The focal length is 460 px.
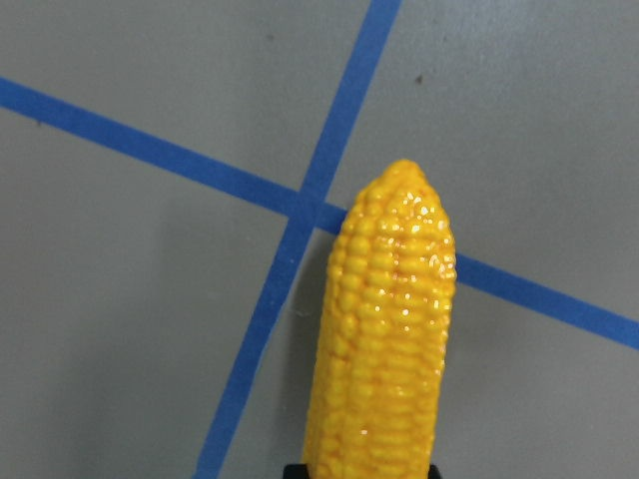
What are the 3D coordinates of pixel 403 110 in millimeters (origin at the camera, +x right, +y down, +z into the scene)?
(32, -48, 173)

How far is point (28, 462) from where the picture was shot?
0.639ft

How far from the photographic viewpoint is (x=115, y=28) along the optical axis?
0.563 feet

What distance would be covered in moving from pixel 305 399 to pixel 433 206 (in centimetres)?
10.2

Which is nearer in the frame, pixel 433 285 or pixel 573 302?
pixel 433 285

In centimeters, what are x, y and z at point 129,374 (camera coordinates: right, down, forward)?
(-7.8, 5.6, 18.9)

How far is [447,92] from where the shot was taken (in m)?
0.172

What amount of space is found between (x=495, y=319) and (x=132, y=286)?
0.477ft

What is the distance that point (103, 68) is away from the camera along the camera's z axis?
0.174 meters

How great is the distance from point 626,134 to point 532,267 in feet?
0.199

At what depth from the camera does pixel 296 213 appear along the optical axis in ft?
0.587

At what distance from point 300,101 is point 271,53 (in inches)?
0.80

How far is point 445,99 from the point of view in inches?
6.79

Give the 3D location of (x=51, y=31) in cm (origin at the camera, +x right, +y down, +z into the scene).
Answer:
(-10.1, -7.8, 17.2)

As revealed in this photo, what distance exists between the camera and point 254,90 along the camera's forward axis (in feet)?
0.569

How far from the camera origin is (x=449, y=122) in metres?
0.174

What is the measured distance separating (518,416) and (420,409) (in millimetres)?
87

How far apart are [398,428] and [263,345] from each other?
7.6 centimetres

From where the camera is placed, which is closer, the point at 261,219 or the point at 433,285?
the point at 433,285

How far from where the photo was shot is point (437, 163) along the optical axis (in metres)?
0.176
